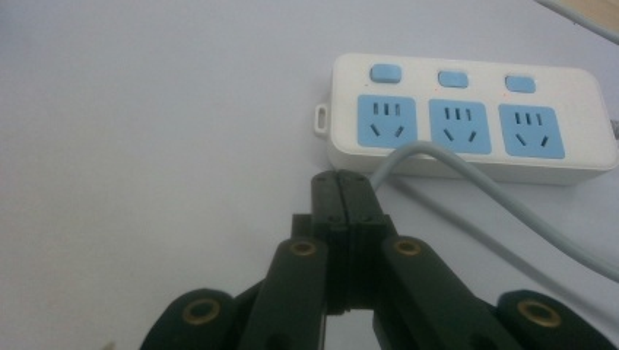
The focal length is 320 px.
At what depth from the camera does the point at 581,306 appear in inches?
7.04

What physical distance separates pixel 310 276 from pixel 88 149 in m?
0.204

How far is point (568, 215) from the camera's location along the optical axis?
7.77 inches

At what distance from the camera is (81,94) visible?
0.717 ft

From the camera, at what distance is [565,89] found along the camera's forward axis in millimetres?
193

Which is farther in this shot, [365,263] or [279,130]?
[279,130]

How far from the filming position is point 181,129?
0.691ft

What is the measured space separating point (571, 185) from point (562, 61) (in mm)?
102

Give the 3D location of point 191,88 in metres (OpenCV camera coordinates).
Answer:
(-0.082, -0.061, 0.222)

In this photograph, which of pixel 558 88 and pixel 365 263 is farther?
pixel 558 88

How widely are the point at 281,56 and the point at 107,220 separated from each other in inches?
6.25

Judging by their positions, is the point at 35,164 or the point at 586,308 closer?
the point at 586,308

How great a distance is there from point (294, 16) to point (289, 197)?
14.5 cm

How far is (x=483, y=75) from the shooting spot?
0.641 ft

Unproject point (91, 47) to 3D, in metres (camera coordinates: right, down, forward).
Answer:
(-0.160, -0.094, 0.232)

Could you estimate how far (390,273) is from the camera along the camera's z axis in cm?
6.7

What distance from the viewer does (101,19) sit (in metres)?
0.241

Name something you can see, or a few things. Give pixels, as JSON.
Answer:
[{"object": "cable", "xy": [467, 175]}]
